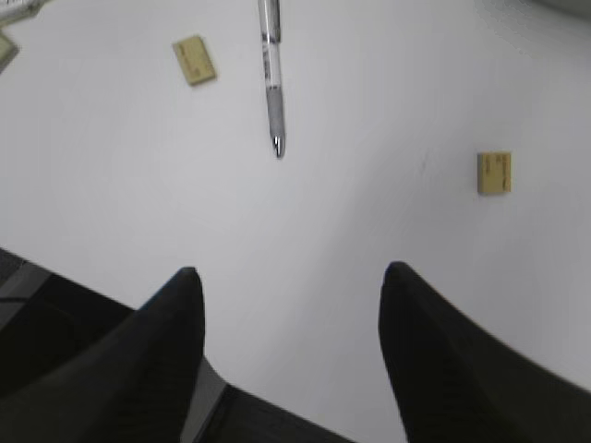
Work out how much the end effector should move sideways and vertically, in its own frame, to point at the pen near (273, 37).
left: 1 cm, up: 5 cm
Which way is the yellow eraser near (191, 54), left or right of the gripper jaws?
left
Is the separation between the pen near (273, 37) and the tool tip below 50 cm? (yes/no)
yes
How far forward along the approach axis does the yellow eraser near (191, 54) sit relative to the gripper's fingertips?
approx. 25 cm
